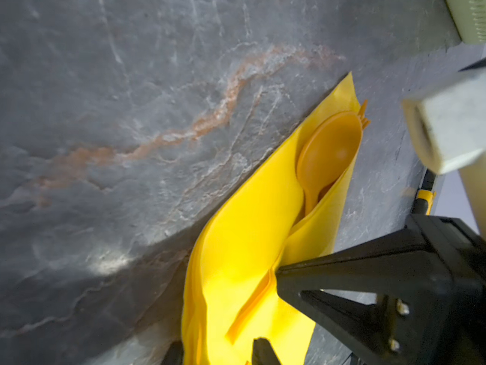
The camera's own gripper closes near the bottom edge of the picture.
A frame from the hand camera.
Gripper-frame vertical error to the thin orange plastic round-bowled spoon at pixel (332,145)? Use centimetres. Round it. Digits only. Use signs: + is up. 5
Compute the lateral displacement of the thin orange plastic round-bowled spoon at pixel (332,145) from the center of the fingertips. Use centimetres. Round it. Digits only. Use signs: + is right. 7
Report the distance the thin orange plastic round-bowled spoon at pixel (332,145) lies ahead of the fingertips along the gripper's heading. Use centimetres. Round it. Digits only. 8
